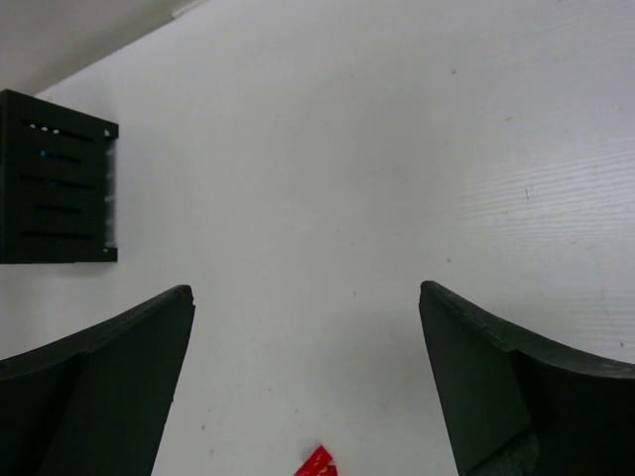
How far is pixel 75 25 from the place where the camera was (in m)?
0.526

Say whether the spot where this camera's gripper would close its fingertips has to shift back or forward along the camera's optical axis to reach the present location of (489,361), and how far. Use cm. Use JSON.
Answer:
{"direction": "back", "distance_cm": 6.1}

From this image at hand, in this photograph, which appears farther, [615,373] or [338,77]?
[338,77]

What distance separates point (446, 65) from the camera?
0.319m

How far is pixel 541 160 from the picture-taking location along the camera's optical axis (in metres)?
0.284

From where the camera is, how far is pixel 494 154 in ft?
0.982

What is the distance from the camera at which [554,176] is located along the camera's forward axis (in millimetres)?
280

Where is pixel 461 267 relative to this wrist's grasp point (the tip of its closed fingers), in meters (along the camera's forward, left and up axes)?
(0.159, -0.117, -0.001)

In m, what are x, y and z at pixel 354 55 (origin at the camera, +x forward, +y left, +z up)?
(0.360, -0.032, 0.172)

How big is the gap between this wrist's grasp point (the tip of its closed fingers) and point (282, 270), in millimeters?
243

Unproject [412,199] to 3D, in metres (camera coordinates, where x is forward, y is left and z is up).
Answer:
(0.329, -0.078, 0.035)

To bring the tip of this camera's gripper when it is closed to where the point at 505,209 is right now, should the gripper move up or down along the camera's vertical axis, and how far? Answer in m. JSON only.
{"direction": "up", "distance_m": 0.043}

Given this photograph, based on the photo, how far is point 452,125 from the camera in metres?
0.315

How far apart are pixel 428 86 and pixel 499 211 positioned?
12.0cm

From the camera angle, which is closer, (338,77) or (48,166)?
(338,77)

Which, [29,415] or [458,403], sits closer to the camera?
[29,415]

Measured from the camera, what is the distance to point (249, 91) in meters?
0.418

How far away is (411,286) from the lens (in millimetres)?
327

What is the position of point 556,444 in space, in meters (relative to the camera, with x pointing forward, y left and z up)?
(0.065, -0.040, -0.034)

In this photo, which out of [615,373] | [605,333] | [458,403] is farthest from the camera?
[605,333]

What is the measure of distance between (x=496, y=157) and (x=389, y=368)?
192mm

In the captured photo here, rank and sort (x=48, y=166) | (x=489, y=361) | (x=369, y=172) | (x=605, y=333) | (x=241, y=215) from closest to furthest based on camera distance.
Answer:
(x=489, y=361) < (x=605, y=333) < (x=369, y=172) < (x=241, y=215) < (x=48, y=166)

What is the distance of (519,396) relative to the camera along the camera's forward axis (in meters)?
0.075

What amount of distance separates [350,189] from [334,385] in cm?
17.9

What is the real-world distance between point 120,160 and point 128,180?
0.035 meters

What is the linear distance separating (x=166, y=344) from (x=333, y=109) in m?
0.297

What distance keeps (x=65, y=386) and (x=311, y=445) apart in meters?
0.338
